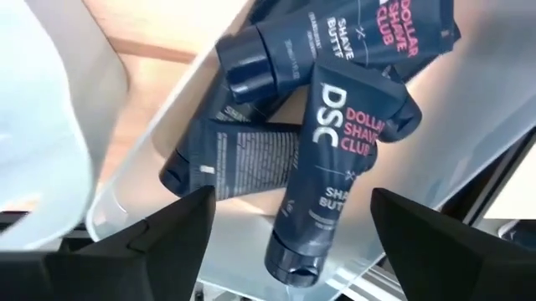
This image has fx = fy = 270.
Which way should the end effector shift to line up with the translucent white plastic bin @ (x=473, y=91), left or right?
Right
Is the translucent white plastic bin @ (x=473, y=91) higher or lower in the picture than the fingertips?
Higher
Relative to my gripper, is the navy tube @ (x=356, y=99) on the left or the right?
Right
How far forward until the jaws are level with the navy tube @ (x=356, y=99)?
1.1 centimeters
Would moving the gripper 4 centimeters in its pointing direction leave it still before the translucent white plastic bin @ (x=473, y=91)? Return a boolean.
True
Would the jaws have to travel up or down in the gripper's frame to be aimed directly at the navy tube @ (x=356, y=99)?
Up
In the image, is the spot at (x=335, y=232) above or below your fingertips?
Below
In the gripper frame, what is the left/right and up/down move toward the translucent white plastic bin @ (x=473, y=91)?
Right by 10.3 centimeters, up by 3.5 centimeters
